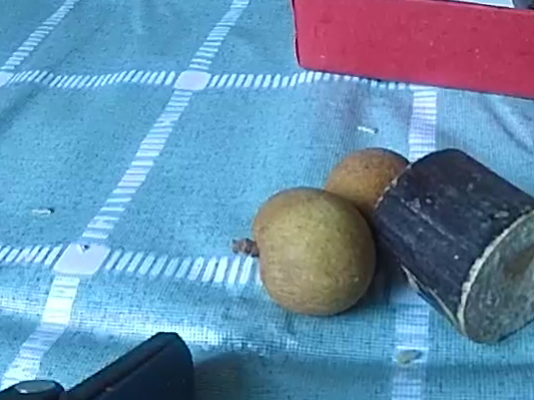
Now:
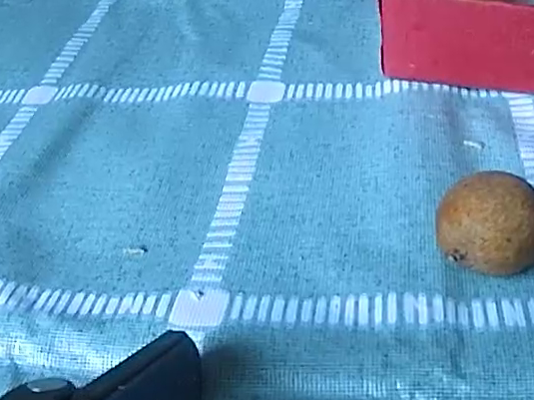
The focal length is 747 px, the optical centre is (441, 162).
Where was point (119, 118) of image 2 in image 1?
[58, 100]
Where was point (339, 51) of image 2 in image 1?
[268, 45]
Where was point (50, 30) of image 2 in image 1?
[18, 23]
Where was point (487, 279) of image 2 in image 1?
hidden
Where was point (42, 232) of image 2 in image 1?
out of view
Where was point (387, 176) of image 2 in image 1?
[277, 155]
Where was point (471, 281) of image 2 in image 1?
hidden
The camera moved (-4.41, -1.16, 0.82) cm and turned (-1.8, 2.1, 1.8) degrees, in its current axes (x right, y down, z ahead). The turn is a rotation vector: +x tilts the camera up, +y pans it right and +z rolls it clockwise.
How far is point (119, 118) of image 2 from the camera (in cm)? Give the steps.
In image 1: (58, 100)
Lens distortion: too large to triangulate
Depth ≈ 24.2 cm
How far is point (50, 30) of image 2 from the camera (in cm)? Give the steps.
In image 1: (18, 23)
Lens distortion: too large to triangulate
Depth ≈ 30.0 cm
